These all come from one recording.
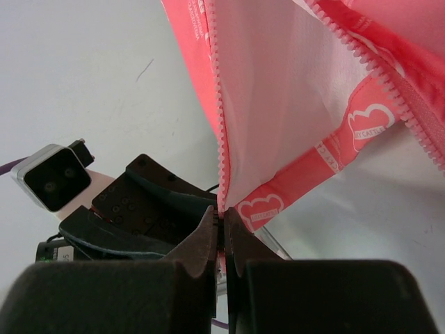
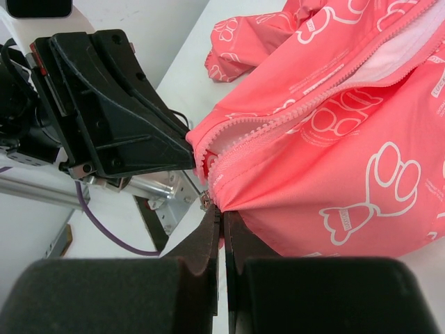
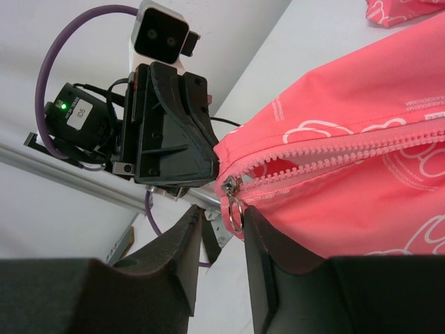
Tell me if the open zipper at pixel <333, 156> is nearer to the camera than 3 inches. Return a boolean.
False

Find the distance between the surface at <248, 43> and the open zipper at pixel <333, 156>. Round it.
Approx. 26 inches

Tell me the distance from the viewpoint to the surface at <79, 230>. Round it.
Approx. 32 inches

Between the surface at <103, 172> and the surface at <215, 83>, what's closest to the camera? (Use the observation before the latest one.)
The surface at <103, 172>

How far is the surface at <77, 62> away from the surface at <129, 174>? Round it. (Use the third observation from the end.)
Approx. 23 inches

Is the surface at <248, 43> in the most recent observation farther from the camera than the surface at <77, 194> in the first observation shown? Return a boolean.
True

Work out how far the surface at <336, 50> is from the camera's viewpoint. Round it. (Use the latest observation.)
Approx. 17 inches

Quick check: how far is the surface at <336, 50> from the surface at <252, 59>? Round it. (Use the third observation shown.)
Approx. 11 inches

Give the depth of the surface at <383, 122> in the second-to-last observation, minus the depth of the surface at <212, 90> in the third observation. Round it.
-24 inches

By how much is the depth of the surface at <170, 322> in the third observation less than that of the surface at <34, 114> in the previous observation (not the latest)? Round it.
7 inches

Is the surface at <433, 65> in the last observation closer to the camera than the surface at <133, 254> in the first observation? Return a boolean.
True

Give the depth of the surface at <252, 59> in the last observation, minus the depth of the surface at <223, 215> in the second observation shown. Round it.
21 inches

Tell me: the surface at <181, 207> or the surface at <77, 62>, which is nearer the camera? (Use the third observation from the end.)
The surface at <181, 207>

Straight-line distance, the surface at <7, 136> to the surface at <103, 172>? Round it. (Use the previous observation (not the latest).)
Approx. 5 inches

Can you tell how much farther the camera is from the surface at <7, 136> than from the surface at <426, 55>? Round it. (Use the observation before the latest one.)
Approx. 3 inches

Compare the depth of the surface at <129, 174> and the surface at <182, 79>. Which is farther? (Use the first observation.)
The surface at <182, 79>

